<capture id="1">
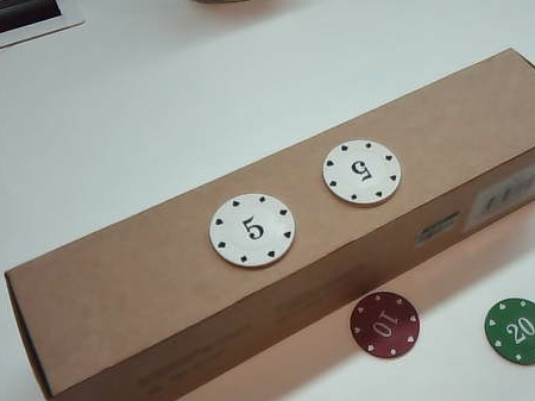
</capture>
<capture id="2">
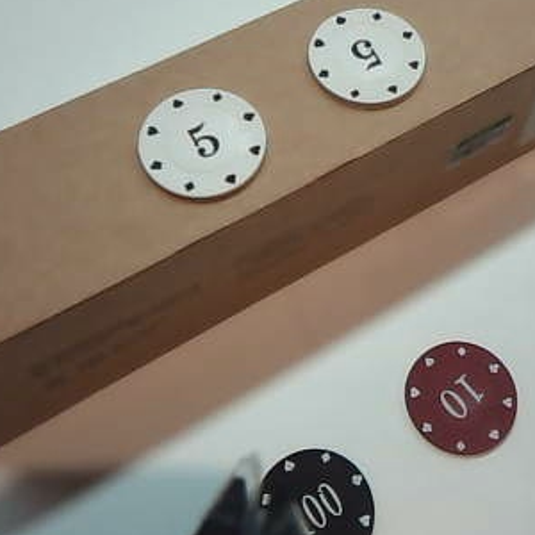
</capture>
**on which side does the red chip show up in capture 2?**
Right.

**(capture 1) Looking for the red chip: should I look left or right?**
Right.

